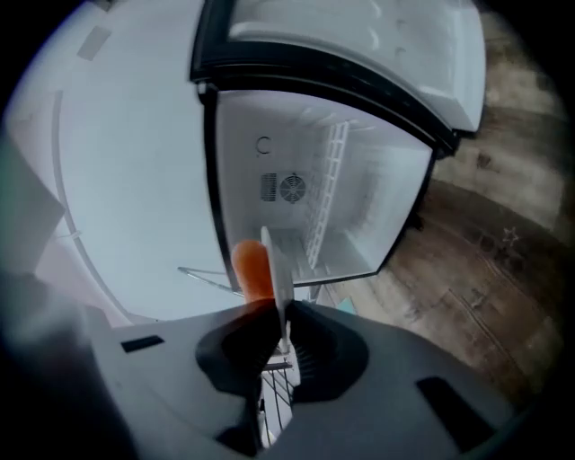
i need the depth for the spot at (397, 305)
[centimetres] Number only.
31.4
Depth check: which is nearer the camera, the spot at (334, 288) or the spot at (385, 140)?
spot at (385, 140)
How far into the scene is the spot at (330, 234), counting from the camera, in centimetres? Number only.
49.2
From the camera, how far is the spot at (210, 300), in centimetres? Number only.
86.5
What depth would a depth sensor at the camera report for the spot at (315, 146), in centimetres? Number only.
35.2
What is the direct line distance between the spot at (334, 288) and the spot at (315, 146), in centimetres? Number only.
69.1
